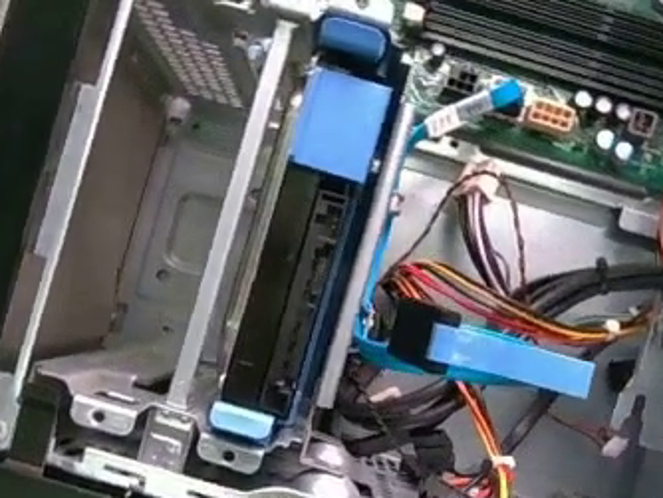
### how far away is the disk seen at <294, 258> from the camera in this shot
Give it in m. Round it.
It's 0.21 m away.

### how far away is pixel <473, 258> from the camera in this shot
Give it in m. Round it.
It's 0.33 m away.

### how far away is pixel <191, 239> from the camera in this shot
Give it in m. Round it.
It's 0.36 m away.

